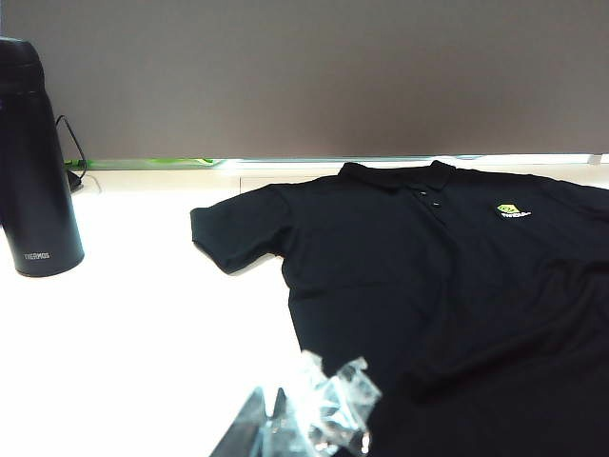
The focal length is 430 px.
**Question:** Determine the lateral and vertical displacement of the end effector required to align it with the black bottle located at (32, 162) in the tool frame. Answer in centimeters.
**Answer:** left 25.3 centimeters; down 6.1 centimeters

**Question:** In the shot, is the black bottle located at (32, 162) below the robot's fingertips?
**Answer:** no

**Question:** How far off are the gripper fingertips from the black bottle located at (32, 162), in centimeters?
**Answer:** about 40.8 centimeters

